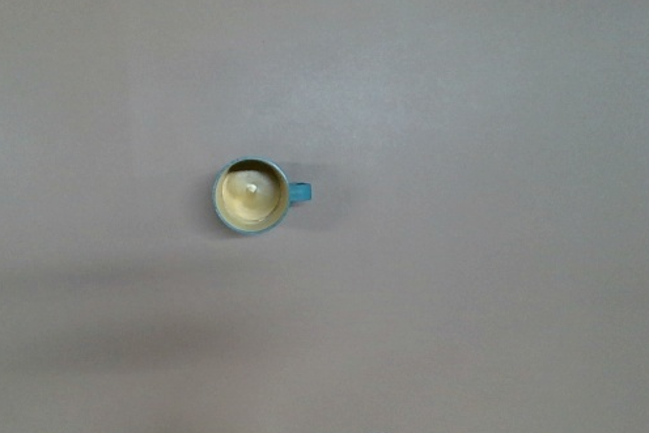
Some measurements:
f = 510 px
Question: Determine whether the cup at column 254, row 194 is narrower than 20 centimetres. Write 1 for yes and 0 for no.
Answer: 1

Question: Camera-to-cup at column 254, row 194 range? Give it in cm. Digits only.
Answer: 62.0

